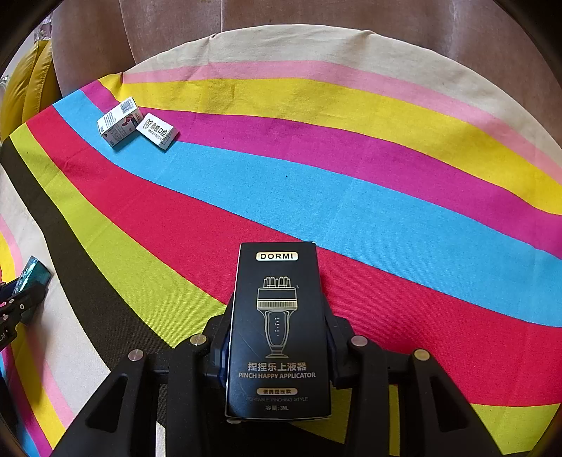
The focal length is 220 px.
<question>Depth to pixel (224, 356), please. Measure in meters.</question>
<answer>0.076 m</answer>
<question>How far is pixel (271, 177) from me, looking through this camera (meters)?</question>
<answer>0.178 m</answer>
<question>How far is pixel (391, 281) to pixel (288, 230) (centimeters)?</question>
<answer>7.8 cm</answer>
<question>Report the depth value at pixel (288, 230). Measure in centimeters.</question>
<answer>15.3 cm</answer>
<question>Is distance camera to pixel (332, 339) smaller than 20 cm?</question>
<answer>Yes</answer>
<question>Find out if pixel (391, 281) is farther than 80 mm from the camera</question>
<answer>Yes</answer>
